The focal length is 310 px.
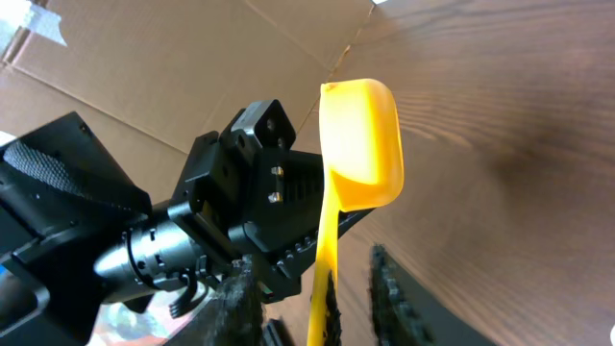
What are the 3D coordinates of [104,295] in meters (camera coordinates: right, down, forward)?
(-0.124, 0.077, 0.191)

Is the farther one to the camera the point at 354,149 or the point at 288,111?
the point at 288,111

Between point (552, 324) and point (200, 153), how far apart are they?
31.0 centimetres

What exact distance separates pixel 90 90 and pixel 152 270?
638 mm

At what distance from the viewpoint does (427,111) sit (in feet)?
1.623

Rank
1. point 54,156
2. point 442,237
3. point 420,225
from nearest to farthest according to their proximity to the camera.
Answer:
point 54,156, point 442,237, point 420,225

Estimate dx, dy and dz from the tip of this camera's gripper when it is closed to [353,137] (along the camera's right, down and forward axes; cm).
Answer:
(2.0, -4.8, 3.0)

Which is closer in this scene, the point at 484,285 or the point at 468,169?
the point at 484,285

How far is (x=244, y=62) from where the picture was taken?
75.6 centimetres

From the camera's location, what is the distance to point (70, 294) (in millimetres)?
181

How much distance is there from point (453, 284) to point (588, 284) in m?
0.114

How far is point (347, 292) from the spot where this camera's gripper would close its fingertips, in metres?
0.389

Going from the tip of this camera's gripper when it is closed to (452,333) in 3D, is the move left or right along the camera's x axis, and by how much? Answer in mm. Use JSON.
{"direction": "right", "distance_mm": 28}

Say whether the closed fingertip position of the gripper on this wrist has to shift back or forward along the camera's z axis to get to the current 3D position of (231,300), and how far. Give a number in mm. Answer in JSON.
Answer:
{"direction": "back", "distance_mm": 20}

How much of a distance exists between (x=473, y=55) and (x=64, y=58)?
2.475 ft

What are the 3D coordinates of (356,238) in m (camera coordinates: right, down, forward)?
(0.082, 0.105, 0.487)

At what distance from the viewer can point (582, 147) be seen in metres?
0.299

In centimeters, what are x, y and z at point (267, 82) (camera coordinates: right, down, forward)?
(-9.3, -22.6, 79.0)

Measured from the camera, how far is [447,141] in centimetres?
43.4

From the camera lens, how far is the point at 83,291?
18.7 centimetres

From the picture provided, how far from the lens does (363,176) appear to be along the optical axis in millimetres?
123

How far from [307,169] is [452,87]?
390mm

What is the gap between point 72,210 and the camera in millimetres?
165

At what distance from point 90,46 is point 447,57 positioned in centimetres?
68.8

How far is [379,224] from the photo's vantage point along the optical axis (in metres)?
0.465

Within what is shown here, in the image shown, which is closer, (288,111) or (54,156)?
(54,156)

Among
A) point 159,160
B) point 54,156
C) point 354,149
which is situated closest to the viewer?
point 354,149
